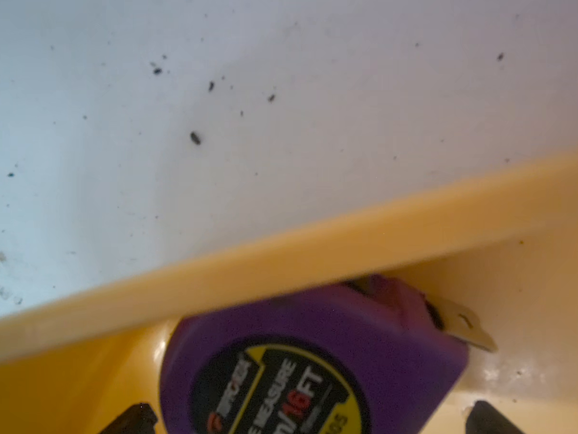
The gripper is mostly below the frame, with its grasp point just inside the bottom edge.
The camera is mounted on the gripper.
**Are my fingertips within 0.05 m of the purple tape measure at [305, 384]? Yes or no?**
Yes

